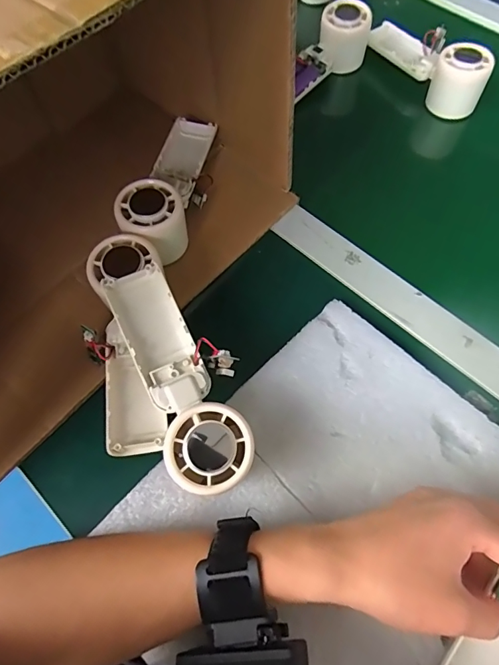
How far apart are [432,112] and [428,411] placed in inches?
14.18

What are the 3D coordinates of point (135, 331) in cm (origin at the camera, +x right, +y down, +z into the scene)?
(-8.3, -0.1, 31.6)

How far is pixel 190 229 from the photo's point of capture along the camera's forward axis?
410 millimetres

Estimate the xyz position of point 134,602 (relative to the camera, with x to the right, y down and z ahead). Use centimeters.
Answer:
(-6.3, 14.7, 23.7)

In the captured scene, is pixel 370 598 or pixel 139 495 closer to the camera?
pixel 370 598

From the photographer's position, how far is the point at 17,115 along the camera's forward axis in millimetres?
411

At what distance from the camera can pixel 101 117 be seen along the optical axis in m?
0.49

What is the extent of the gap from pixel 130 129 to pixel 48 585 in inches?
18.91

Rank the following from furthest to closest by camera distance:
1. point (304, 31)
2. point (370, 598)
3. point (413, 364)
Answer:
1. point (304, 31)
2. point (413, 364)
3. point (370, 598)

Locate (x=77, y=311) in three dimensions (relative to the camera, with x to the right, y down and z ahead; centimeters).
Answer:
(-14.2, -1.7, 35.8)

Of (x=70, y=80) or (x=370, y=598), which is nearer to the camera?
(x=370, y=598)

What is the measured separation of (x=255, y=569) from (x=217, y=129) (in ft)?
1.29

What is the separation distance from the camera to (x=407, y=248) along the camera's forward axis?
0.60 meters

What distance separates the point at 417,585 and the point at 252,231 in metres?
0.31

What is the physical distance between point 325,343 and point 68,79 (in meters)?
0.36

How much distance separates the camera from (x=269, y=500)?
0.31 m

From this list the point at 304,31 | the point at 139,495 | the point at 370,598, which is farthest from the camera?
the point at 304,31

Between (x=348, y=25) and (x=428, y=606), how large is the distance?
1.819 ft

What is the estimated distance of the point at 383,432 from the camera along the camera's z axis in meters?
0.33

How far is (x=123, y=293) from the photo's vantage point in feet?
1.04

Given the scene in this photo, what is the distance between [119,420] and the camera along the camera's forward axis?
0.32m

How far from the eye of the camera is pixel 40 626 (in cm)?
23.3
